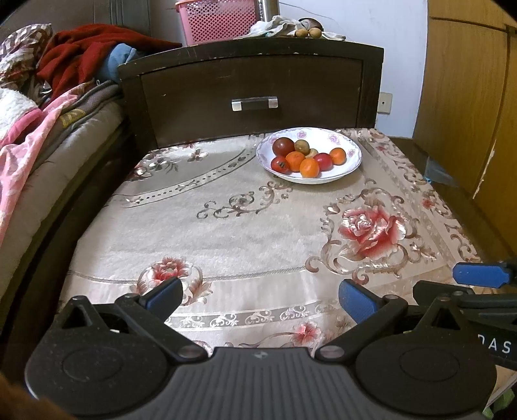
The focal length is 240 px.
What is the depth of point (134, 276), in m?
0.264
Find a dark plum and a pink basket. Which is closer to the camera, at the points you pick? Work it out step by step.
Dark plum: at (283, 146), depth ≈ 38.7 cm
Pink basket: at (216, 21), depth ≈ 44.6 cm
Compare the depths: 38.7 < 44.6
Closer: dark plum
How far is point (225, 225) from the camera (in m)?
0.324
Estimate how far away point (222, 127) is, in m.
0.465
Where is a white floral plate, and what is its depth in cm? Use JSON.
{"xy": [350, 147], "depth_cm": 39.5}
